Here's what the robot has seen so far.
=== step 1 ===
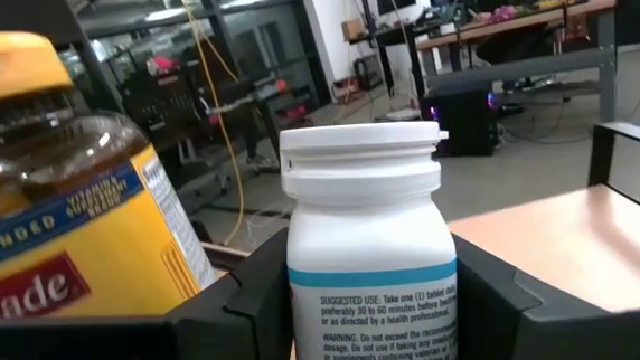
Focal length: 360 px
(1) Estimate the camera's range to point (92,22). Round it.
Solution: around 3.2 metres
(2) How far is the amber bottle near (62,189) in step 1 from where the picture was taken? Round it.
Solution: around 0.1 metres
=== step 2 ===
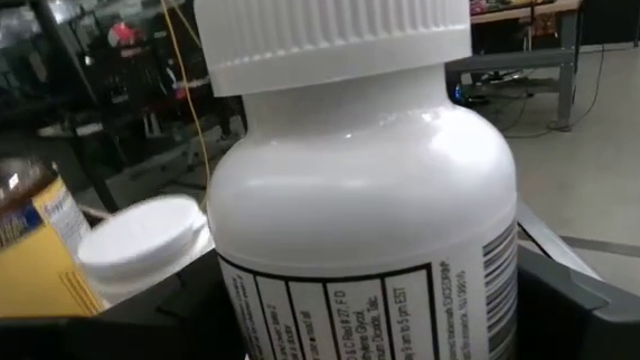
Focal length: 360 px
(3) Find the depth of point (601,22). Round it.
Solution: around 3.2 metres
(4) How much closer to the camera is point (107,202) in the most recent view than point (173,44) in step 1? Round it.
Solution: 1.1 metres
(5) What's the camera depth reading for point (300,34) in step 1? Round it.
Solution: around 5.0 metres
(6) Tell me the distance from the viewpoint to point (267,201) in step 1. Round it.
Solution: around 3.1 metres
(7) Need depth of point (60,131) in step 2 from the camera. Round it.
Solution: around 2.4 metres
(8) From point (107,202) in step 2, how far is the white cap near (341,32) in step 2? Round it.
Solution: around 3.0 metres
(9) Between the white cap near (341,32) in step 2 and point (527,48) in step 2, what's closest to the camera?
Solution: the white cap near (341,32) in step 2
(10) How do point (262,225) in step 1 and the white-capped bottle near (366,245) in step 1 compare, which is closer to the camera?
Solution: the white-capped bottle near (366,245) in step 1
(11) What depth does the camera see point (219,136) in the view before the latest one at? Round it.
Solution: around 2.8 metres
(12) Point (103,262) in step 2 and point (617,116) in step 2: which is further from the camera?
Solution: point (617,116) in step 2
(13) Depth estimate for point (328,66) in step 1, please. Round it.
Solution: around 4.9 metres
